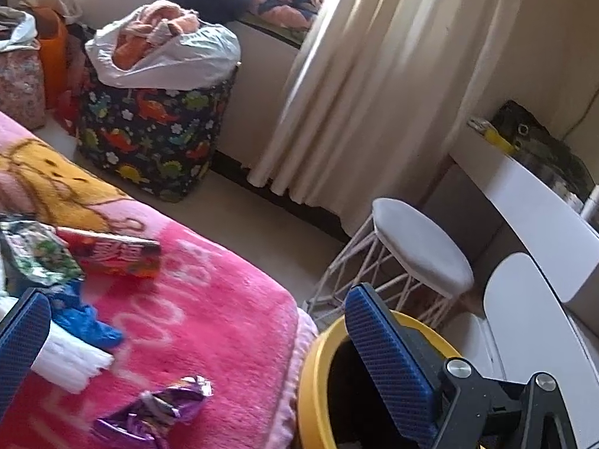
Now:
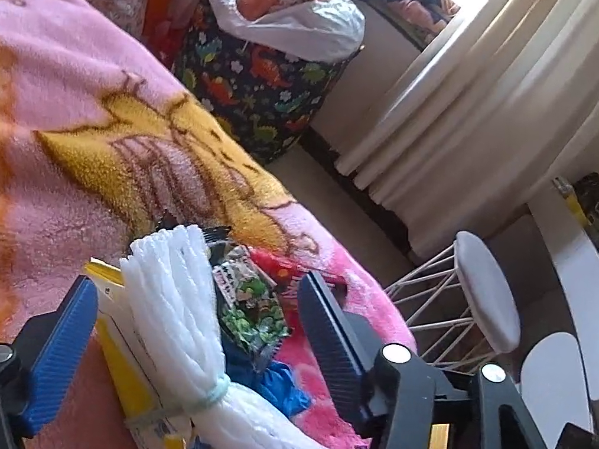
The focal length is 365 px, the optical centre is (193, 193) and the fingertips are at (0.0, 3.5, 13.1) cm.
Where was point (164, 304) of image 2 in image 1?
out of view
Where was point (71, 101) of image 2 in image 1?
out of view
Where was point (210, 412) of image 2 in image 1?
out of view
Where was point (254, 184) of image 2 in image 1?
[78, 189]
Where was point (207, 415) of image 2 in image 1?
out of view
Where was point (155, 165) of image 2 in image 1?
out of view
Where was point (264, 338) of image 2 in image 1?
[56, 280]
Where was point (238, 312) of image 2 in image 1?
[35, 263]
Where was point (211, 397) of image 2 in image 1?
out of view
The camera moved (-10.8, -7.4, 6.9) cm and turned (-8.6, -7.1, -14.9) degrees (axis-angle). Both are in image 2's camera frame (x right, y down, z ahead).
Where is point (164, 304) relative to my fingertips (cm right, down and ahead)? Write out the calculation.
In image 1: out of view, so can't triangulate
Estimated depth ≈ 12.9 cm
Right of the camera ≈ -1.1 cm
Down from the camera ≈ 4.1 cm
Offset = (right, down, depth) - fingertips = (-1.1, 4.1, 12.9) - (0.0, 3.5, 13.1) = (-1.1, 0.6, -0.2) cm
Between the fingers? yes
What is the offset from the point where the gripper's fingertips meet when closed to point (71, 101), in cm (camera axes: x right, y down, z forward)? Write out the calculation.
In image 1: out of view, so can't triangulate
Estimated depth ≈ 25.3 cm
Right of the camera ≈ -9.0 cm
Down from the camera ≈ -6.8 cm
Offset = (right, down, depth) - fingertips = (-9.0, -6.8, 25.3) - (0.0, 3.5, 13.1) = (-9.0, -10.3, 12.2) cm
Between the fingers? no
